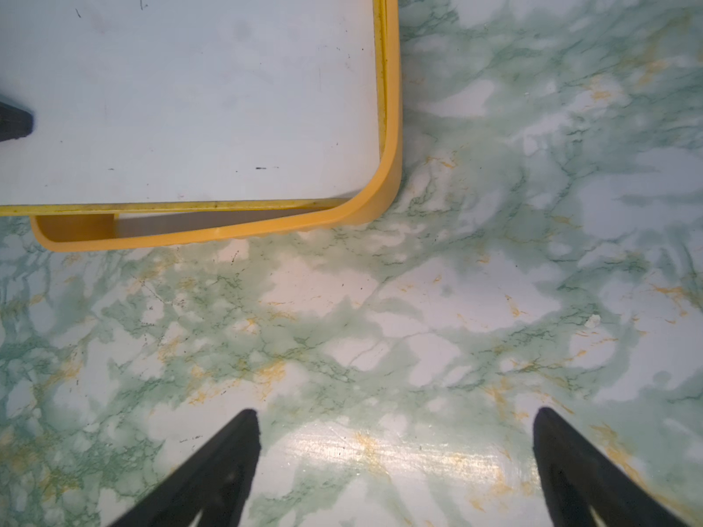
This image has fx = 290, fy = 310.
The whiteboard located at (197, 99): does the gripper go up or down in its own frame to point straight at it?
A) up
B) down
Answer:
A) up
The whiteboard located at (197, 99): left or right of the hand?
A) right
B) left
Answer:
B) left
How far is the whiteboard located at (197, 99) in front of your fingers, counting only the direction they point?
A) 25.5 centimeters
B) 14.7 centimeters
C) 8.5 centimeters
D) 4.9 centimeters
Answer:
B) 14.7 centimeters
